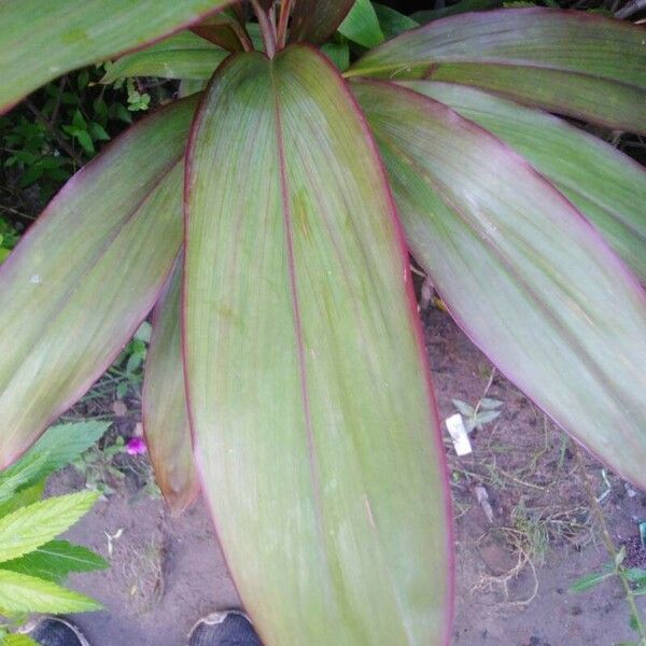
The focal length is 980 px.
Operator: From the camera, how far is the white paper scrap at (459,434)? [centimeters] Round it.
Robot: around 117 centimeters
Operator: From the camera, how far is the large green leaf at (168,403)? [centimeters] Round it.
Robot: around 90 centimeters
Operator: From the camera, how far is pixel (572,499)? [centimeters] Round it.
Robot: around 117 centimeters
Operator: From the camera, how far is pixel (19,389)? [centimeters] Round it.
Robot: around 79 centimeters
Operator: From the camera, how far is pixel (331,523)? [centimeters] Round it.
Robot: around 68 centimeters
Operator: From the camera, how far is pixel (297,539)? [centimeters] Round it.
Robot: around 68 centimeters
